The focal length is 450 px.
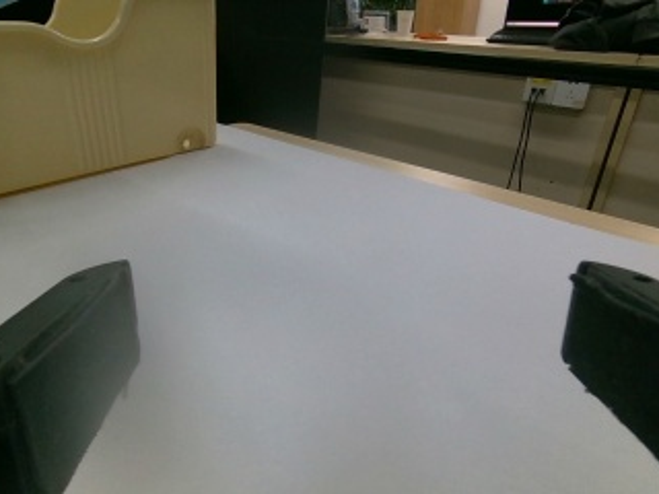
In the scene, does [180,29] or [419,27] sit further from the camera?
[419,27]

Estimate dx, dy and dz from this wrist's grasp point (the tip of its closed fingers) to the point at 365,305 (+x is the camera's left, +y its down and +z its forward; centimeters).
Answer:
(-1.9, 3.2, 17.9)

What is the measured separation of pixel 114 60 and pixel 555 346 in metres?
0.477

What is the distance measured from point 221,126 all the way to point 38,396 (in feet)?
2.264

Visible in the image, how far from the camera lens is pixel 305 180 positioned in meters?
0.497

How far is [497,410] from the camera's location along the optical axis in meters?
0.218

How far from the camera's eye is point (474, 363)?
0.248m

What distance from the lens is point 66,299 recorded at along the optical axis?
7.1cm

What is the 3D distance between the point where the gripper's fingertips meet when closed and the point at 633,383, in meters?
0.061

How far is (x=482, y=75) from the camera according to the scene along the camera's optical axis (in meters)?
1.501

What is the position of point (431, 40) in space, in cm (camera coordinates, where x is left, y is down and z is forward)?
(-36.9, -75.3, 163.8)

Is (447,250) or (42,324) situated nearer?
(42,324)

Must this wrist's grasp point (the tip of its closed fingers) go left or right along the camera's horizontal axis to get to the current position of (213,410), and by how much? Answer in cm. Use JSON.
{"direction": "left", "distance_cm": 6.0}

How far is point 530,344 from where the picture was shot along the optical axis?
0.262m

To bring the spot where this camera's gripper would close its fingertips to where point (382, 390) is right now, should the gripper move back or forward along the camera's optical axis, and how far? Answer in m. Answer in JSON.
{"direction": "forward", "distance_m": 0.115}

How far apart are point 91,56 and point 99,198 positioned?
0.144 m

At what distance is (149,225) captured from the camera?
38.6cm

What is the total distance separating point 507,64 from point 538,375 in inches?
55.16

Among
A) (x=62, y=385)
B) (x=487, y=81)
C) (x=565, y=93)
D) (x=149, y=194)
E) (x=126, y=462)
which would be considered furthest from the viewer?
(x=487, y=81)

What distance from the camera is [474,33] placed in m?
2.003

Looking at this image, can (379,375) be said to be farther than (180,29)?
No

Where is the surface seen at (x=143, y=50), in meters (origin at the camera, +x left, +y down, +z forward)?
(0.203, -0.214, 0.476)

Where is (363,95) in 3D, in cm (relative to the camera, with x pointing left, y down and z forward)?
(-13.6, -61.2, 181.4)

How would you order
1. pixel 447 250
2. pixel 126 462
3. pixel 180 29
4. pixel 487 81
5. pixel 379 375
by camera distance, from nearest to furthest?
pixel 126 462 → pixel 379 375 → pixel 447 250 → pixel 180 29 → pixel 487 81

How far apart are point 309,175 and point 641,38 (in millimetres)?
1206

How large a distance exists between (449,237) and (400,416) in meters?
0.202

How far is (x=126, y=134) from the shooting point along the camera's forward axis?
1.642 ft
